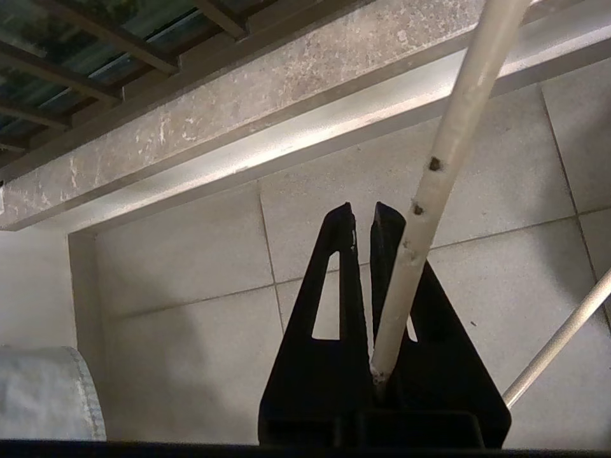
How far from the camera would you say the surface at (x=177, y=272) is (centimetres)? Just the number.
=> 107.1
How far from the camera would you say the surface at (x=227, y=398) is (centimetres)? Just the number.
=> 98.6
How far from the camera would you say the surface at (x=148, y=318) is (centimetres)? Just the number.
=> 111.2
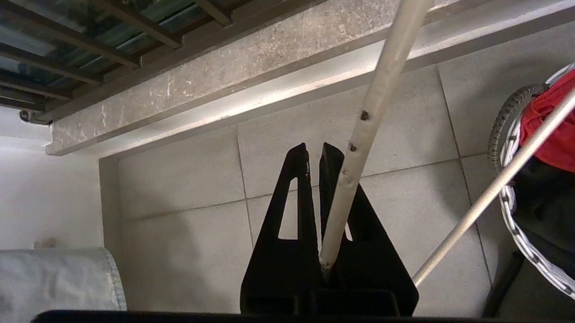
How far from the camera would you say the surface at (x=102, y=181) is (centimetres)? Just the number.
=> 110.7
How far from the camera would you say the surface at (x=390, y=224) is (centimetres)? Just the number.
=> 75.4
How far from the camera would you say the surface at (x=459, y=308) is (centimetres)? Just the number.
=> 67.5
